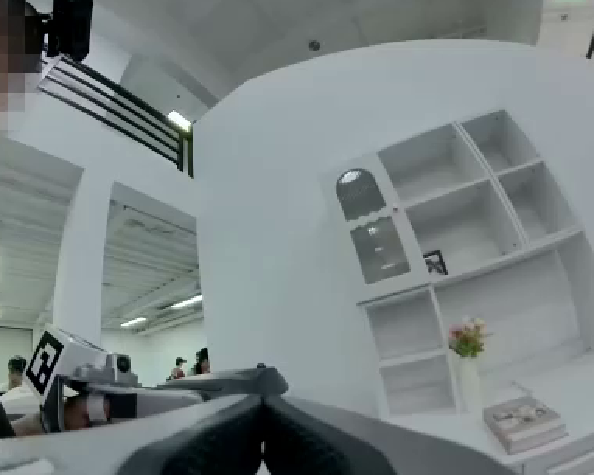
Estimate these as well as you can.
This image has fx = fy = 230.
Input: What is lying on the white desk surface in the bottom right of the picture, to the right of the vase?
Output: A thick book
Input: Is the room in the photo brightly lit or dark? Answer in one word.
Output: Bright
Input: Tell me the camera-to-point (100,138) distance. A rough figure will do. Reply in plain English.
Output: Point (100,138) is at a depth of 1.30 m.
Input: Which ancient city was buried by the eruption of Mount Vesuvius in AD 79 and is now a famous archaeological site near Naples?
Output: The Roman city of Pompeii was buried by the eruption.
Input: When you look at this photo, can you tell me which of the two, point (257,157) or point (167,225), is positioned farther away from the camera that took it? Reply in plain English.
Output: Of point (257,157) and point (167,225), the one sitting further away is point (167,225).
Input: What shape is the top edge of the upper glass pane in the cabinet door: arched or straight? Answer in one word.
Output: Arched
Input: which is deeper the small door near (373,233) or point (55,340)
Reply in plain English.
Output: Comparing how far the small door near (373,233) and point (55,340) are from the camera, the farther is the small door near (373,233).
